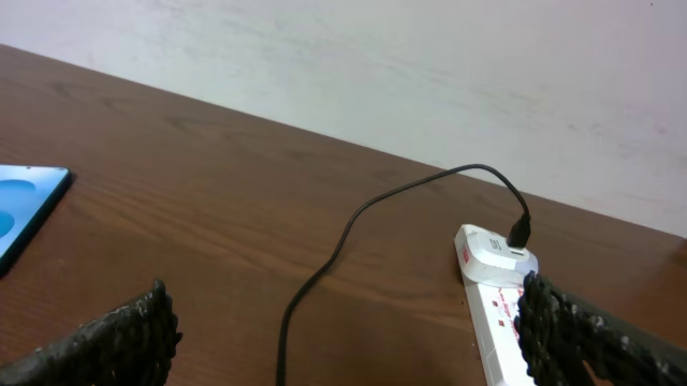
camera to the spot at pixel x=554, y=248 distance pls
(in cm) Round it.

47cm.

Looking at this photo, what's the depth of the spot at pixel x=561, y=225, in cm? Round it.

53cm.

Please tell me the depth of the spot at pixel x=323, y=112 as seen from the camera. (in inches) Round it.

24in.

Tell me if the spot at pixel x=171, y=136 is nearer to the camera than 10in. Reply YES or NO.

NO.

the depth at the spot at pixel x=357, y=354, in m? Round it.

0.27m.

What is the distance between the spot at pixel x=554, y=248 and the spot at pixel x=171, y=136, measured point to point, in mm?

551mm.

